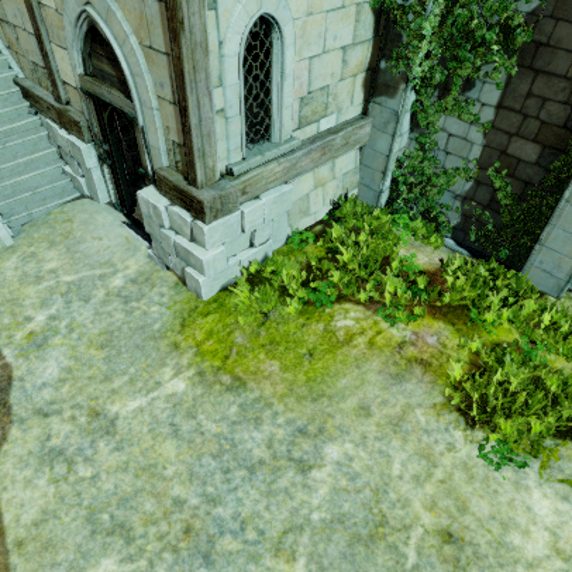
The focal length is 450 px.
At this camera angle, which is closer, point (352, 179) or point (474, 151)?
point (474, 151)

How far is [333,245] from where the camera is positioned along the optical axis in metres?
8.23

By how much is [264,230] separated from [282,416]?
3190 millimetres

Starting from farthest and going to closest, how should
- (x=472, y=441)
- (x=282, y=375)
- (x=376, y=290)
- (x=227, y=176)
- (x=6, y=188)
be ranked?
(x=6, y=188), (x=376, y=290), (x=227, y=176), (x=282, y=375), (x=472, y=441)

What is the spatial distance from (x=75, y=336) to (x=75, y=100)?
4.57 m

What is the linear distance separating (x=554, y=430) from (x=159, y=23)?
23.3ft

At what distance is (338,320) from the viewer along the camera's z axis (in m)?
7.19

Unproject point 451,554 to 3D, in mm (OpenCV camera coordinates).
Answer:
(1846, 3010, 4901)

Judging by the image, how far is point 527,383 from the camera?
6249 mm

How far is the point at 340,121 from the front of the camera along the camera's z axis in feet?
28.1

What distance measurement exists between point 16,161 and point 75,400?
19.2ft

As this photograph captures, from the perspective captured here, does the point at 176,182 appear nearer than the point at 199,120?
No

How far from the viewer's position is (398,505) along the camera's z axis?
17.4ft

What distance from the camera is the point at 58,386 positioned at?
251 inches

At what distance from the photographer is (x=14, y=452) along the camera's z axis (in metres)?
5.61

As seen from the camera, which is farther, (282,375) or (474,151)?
(474,151)

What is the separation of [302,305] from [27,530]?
475cm

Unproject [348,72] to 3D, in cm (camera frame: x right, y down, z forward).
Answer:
(106, -363, 806)

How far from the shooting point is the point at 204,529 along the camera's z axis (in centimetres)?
502

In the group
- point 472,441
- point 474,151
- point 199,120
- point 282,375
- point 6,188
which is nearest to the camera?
point 472,441

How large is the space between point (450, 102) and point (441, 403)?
515cm

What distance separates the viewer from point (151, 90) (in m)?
6.50

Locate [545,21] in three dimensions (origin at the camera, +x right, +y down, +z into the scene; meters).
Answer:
(3.69, -3.72, 6.81)
